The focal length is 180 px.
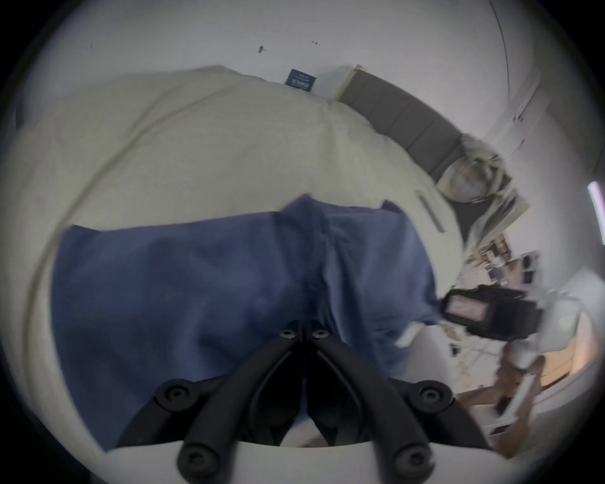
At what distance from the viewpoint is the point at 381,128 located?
2.391 feet

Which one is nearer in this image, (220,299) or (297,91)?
(220,299)

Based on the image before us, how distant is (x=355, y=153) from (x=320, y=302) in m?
0.38

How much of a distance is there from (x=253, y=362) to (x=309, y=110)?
0.60 meters

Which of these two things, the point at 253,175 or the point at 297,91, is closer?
the point at 253,175

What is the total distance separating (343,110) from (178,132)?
31.04 inches

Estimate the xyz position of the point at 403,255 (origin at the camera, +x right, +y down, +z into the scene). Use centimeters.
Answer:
(11.3, 1.4, 18.1)

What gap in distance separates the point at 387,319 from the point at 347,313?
0.156 ft

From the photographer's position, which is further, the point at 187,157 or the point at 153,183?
the point at 187,157

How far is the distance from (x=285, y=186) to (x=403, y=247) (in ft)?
0.52

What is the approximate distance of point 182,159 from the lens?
0.16 metres

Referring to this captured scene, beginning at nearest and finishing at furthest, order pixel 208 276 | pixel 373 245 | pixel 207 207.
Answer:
pixel 208 276 < pixel 207 207 < pixel 373 245

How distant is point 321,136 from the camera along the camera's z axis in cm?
35.1

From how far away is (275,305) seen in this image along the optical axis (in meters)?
0.13

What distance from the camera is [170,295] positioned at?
9.7cm

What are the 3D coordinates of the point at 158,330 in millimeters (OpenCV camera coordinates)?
(-95, 57, 83)

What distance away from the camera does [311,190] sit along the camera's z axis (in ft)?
0.77

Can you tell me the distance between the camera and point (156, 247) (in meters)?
0.10

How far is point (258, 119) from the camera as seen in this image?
0.948 feet

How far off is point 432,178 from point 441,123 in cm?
25.7

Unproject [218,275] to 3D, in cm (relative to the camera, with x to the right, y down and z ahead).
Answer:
(-6.0, 2.3, 11.9)

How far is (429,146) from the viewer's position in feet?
1.84

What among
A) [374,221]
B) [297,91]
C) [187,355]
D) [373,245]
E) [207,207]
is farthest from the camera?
[297,91]
